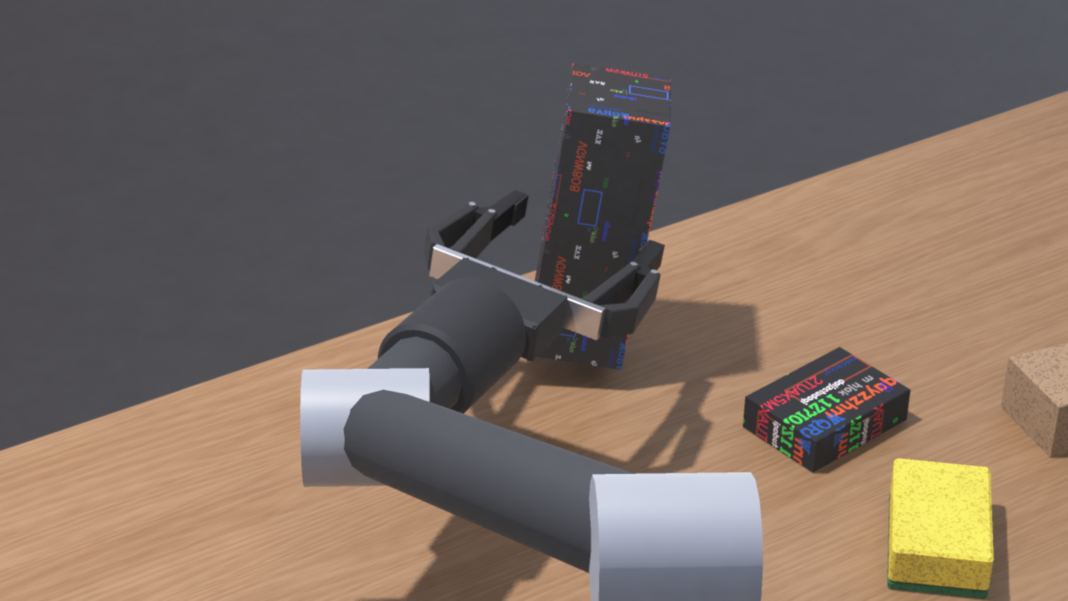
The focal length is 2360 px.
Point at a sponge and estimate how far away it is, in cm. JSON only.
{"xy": [940, 528], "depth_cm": 148.7}
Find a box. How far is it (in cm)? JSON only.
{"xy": [826, 409], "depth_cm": 160.0}
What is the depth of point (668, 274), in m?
1.786
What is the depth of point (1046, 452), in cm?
160.7
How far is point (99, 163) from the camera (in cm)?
364.7
